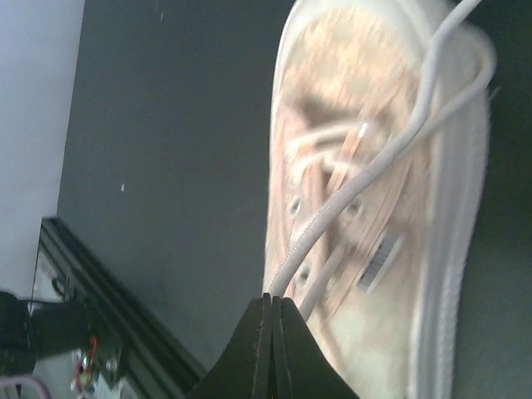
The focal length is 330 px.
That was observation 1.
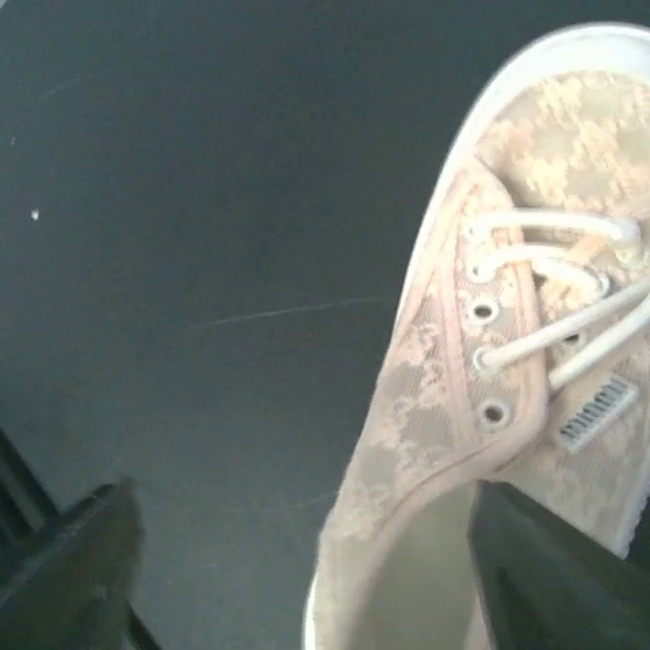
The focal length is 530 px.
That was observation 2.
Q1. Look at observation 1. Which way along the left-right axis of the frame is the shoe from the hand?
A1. right

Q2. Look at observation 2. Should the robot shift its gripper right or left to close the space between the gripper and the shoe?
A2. right

